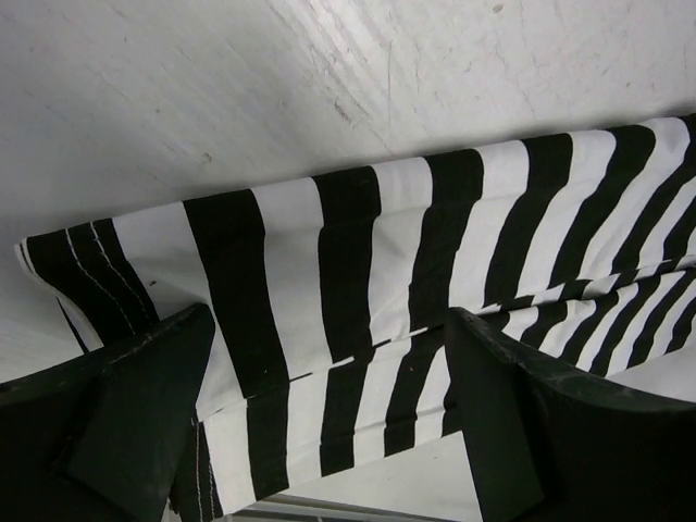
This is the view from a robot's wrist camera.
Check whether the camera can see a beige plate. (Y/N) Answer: N
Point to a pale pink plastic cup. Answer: No pale pink plastic cup visible
What depth would a depth sensor at the camera report for the striped cloth seen at (359, 250)? Answer: Roughly 15.1 cm
